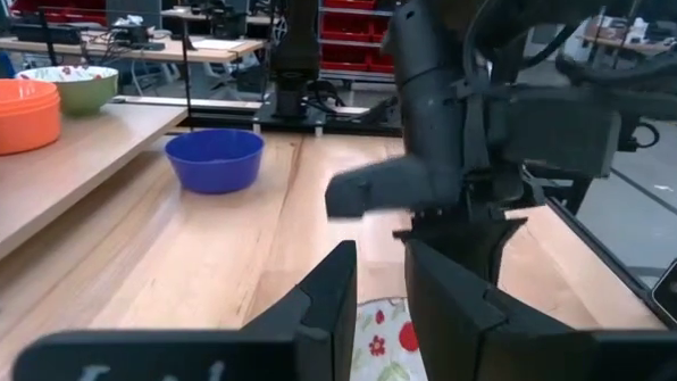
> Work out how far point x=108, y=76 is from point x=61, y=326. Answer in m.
0.397 meters
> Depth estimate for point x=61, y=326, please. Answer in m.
0.266 meters
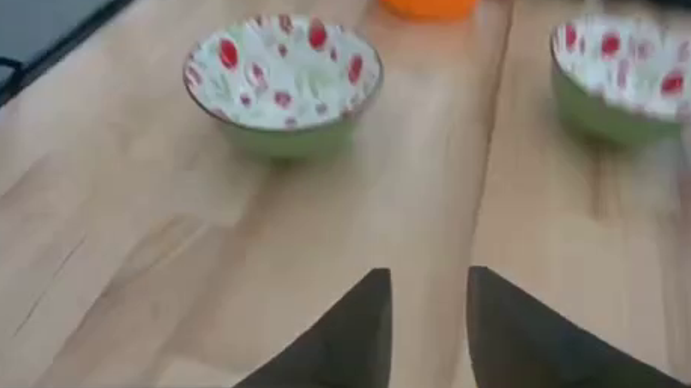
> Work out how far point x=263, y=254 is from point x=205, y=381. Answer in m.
0.073 meters
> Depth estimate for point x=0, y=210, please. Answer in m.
0.292 meters
